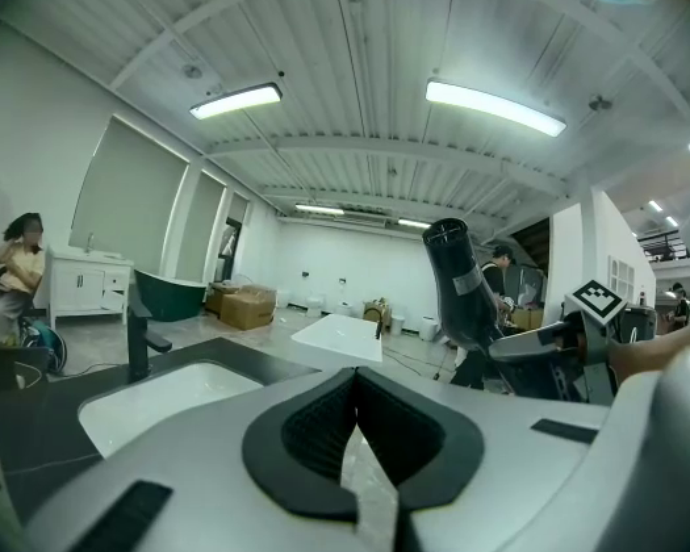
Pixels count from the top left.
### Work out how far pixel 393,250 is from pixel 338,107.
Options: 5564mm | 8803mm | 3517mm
3517mm

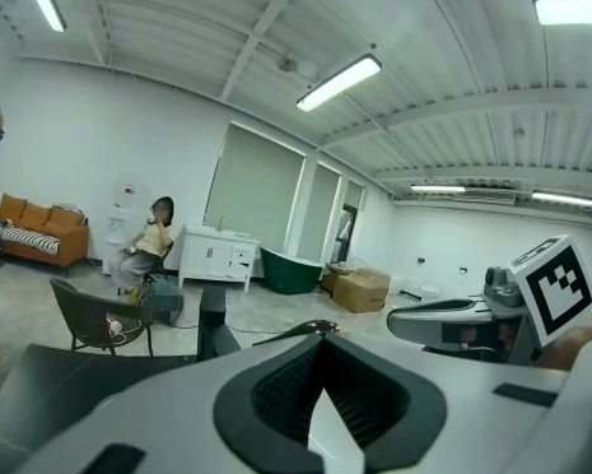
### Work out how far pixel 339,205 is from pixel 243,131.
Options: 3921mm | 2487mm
2487mm

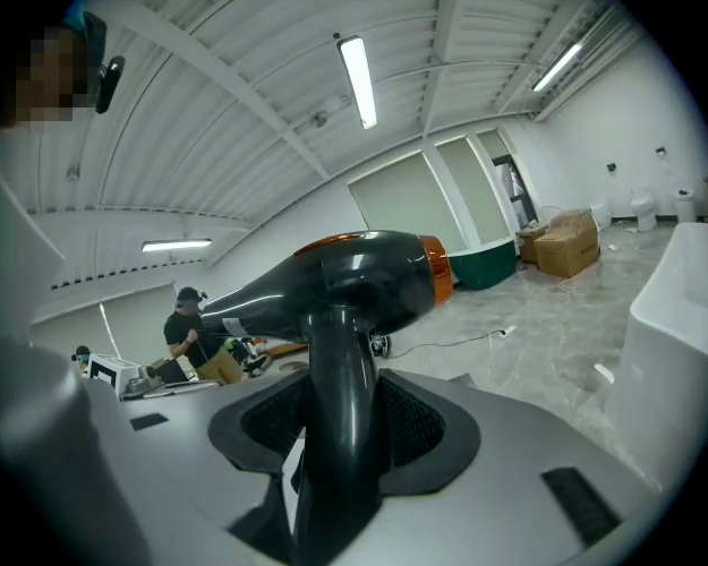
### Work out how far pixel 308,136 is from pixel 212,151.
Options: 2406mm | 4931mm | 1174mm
1174mm

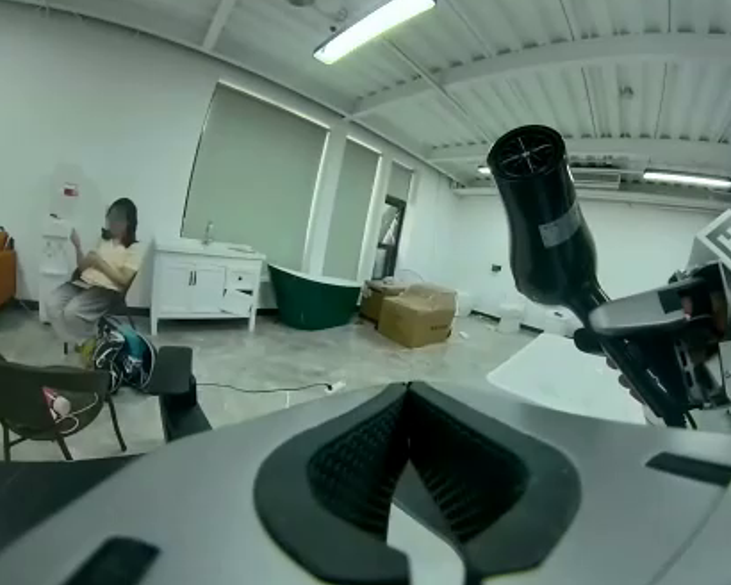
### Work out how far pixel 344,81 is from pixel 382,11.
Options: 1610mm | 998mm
1610mm

